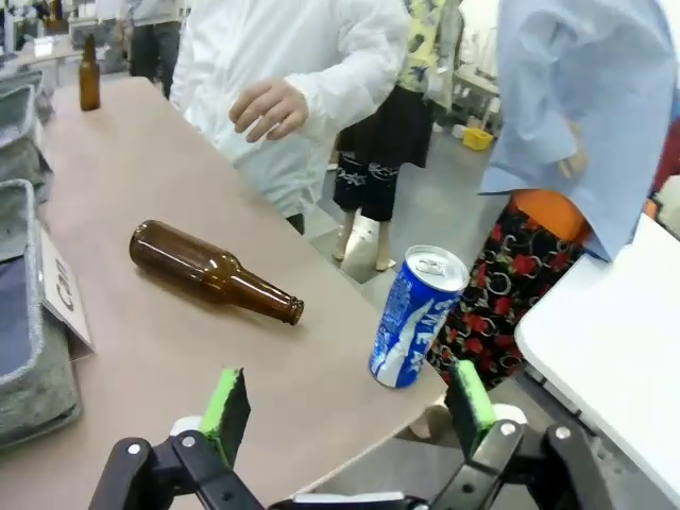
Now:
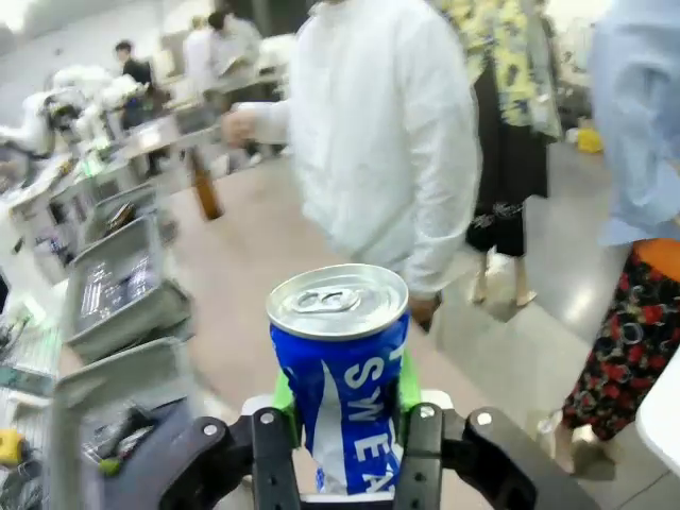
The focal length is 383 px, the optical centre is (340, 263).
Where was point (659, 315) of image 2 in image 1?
[531, 267]
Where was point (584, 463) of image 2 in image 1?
[440, 430]
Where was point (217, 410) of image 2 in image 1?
[56, 256]
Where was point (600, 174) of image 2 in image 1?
[478, 170]
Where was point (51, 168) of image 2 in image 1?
out of view
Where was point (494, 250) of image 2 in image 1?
[360, 212]
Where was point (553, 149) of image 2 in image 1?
[437, 137]
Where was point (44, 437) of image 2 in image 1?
out of view
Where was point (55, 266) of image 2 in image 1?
out of view
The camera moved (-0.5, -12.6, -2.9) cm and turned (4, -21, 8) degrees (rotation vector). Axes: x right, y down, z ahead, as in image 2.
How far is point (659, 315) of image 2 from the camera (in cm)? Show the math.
Same point in image 1: (531, 267)
Lens distortion: too large to triangulate
Estimated depth ~ 58.2 cm
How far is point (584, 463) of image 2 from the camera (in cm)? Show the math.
Same point in image 1: (440, 430)
Lens distortion: too large to triangulate
Estimated depth ~ 101.1 cm
